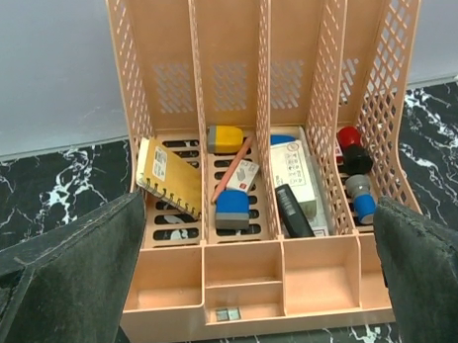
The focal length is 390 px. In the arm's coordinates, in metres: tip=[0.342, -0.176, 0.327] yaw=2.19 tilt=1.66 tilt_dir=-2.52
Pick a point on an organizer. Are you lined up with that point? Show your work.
Organizer: at (250, 253)
Going straight down, the gripper lands: below the picture
Gap right in the picture ≈ 0.002 m
Gap up in the picture ≈ 0.121 m
Picture right, in the arm's axes = (cos(yaw), sin(yaw)) = (cos(2.19), sin(2.19)) = (-0.580, 0.814)
Picture up, in the arm's axes = (-sin(yaw), cos(yaw)) = (-0.814, -0.580)
Move = gap right · picture right + gap up · picture up = 0.002 · (-0.580, 0.814) + 0.121 · (-0.814, -0.580) = (-0.100, -0.069) m
Target = tip + move = (0.342, -0.176) + (-0.100, -0.069) = (0.242, -0.245) m
Distance to move = √((-0.100)² + (-0.069)²) = 0.121 m
Lined up (within 0.02 m)? 0.121 ≥ 0.02, so no
